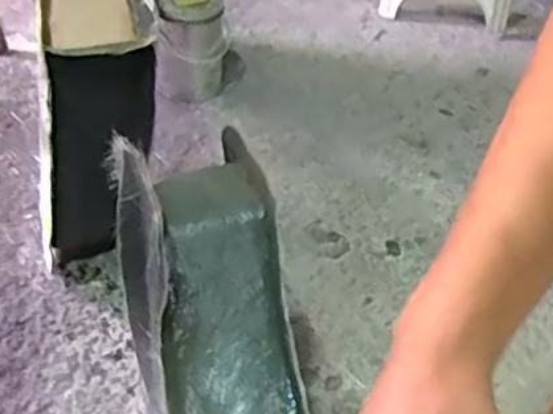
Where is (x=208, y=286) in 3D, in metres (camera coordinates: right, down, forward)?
(-0.077, 0.090, 0.855)

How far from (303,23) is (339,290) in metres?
0.964

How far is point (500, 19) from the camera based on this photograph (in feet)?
6.878

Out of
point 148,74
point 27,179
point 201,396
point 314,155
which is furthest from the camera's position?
point 314,155

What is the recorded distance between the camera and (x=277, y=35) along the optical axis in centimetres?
199.4

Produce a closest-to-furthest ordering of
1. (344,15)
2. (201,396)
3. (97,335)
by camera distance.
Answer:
(201,396), (97,335), (344,15)

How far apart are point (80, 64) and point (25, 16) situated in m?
0.821

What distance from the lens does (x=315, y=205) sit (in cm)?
149.3

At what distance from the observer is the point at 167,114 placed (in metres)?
1.583

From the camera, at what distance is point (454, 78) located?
6.329ft

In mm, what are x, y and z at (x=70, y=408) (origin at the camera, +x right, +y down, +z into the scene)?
(-306, 299, 1121)

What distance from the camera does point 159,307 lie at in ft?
2.651

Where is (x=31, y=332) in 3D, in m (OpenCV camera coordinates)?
(-0.391, 0.200, 1.198)

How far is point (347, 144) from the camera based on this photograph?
166.6 cm

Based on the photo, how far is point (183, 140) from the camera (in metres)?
1.563

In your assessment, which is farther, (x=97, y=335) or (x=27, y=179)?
(x=27, y=179)

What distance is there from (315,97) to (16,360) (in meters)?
0.956

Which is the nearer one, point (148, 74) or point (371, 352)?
point (148, 74)

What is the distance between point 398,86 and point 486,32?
0.378 meters

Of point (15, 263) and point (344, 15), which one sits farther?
point (344, 15)

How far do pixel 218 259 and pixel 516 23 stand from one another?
158.5 cm

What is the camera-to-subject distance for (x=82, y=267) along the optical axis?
1.298m

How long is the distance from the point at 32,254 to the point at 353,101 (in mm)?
875
